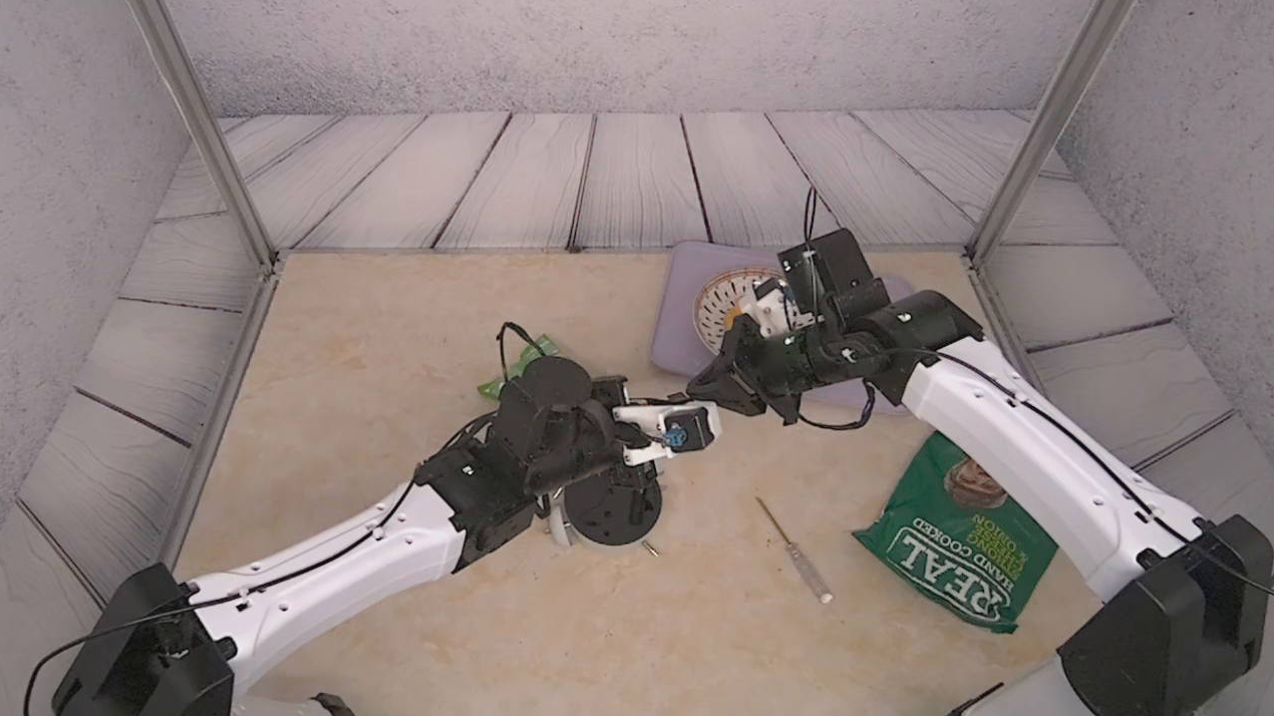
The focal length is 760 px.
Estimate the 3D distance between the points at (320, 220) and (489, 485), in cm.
78.2
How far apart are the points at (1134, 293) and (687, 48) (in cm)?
63.4
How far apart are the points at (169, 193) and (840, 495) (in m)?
0.96
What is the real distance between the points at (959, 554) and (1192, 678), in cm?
44.6
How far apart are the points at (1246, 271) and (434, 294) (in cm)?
100.6
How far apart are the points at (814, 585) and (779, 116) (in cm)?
63.0
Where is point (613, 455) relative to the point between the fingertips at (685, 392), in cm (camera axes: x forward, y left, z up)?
-11.2, 7.9, -4.3
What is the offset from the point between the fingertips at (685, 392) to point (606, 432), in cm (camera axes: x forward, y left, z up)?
-11.5, 8.5, -2.2
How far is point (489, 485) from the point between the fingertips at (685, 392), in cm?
26.2
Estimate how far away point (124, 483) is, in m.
0.91
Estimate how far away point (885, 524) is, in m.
0.91
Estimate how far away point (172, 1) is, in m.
0.95
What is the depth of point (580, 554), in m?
0.91
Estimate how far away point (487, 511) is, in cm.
56.9
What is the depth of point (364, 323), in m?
1.16
